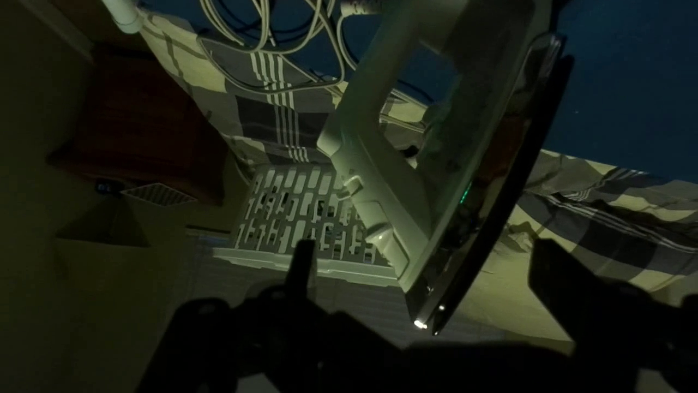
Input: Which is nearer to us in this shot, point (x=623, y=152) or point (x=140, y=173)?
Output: point (x=623, y=152)
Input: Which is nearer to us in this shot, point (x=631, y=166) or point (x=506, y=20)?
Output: point (x=506, y=20)
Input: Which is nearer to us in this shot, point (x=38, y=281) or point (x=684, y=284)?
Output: point (x=684, y=284)
